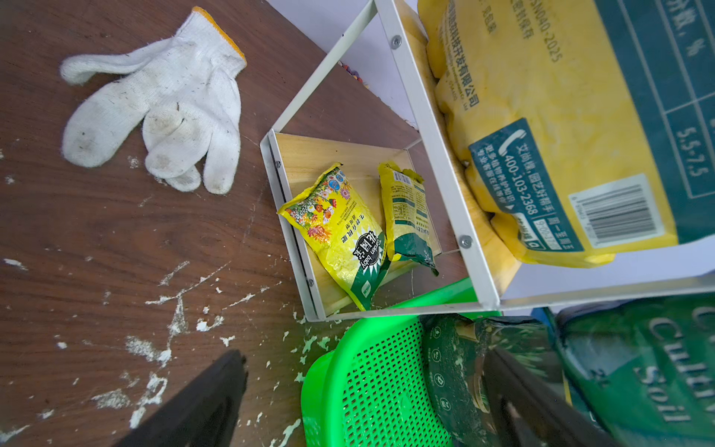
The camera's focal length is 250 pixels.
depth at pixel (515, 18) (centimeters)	11.6
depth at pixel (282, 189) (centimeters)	28.7
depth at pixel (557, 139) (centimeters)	11.5
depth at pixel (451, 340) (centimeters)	34.9
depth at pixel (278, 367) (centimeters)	24.5
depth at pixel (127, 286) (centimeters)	18.7
